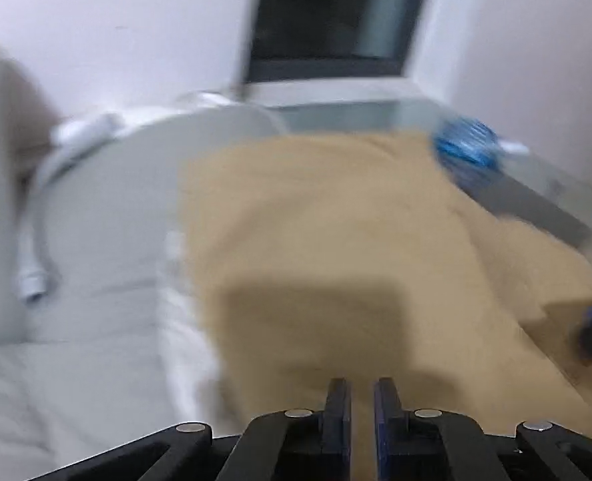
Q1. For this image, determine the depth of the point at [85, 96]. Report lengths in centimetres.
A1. 53.9

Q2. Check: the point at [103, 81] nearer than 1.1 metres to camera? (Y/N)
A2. Y

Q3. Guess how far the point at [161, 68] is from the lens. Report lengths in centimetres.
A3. 58.9

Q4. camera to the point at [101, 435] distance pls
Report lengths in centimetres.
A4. 28.7

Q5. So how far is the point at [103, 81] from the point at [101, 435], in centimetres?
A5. 42.0

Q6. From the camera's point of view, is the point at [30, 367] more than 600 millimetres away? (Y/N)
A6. N

